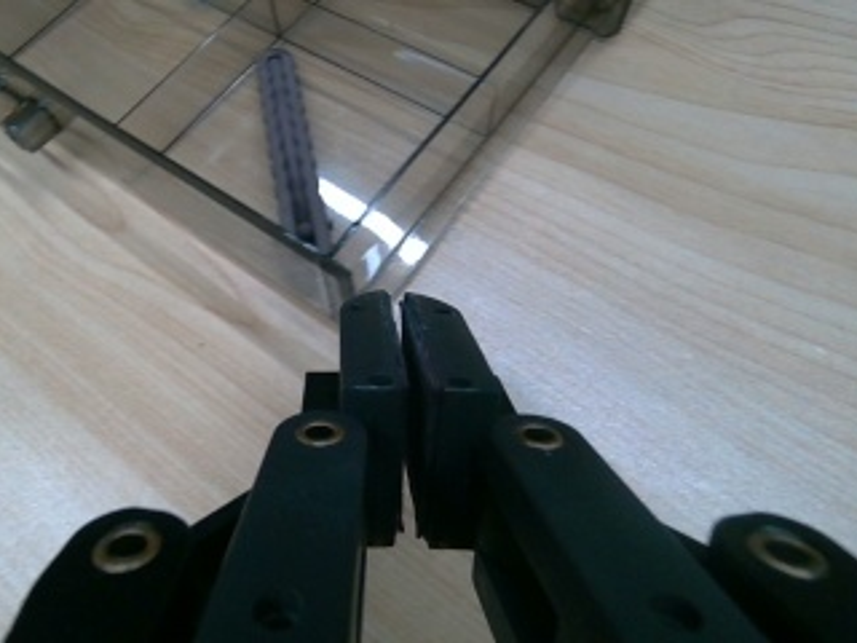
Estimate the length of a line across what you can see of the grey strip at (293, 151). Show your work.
True span: about 1.2 cm
Edge pixels: (268, 156), (310, 148)
Span in pixels = sqrt((310 - 268)^2 + (156 - 148)^2) = 43 px
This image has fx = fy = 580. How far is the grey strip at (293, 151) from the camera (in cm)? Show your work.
Distance from the camera = focal length * true span / span in pixels = 580 * 1.2 / 43 = 16.2 cm
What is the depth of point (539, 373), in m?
0.129
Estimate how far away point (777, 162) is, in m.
0.147
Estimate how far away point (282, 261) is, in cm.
12.9
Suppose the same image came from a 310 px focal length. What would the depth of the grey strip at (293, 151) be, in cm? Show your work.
Distance from the camera = focal length * true span / span in pixels = 310 * 1.2 / 43 = 8.7 cm
